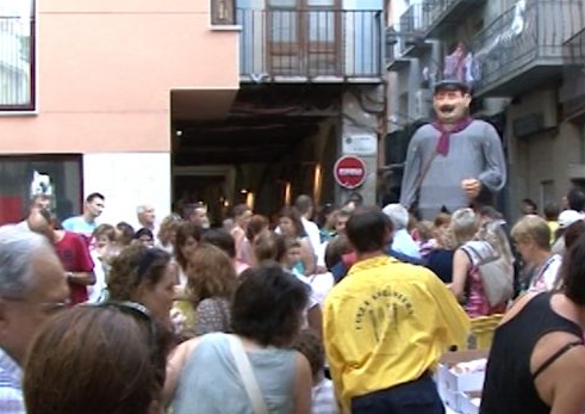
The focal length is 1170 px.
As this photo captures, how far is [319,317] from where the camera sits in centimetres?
713

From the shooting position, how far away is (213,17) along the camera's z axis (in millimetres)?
17641

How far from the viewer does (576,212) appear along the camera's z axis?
1237cm

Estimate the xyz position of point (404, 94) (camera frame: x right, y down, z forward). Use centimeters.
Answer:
(306, -306, 3194)

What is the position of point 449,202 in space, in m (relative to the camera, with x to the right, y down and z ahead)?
(1.25, -0.04, 9.27)

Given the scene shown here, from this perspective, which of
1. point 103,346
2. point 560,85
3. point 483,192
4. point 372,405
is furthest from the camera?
point 560,85

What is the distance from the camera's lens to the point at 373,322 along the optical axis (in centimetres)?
557

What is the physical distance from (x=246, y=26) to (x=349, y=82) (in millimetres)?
2262

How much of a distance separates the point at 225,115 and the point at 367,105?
9.91 ft

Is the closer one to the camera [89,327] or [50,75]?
[89,327]

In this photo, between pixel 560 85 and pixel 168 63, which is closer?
pixel 168 63

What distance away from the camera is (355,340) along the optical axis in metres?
5.59

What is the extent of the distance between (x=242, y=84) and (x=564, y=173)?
19.6 ft

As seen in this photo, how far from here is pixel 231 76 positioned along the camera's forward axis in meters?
16.0

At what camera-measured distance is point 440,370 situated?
23.2ft

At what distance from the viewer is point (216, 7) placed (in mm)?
17754

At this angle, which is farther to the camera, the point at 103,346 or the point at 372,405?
the point at 372,405

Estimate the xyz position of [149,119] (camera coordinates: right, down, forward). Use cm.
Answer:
(-195, -119, 1604)

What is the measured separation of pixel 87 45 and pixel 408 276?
11099mm

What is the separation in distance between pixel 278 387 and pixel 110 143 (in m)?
12.0

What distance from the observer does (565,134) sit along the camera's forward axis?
19552mm

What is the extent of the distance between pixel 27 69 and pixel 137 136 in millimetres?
1832

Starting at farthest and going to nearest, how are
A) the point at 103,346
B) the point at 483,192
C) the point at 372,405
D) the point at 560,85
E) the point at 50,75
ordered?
the point at 560,85 > the point at 50,75 > the point at 483,192 > the point at 372,405 > the point at 103,346
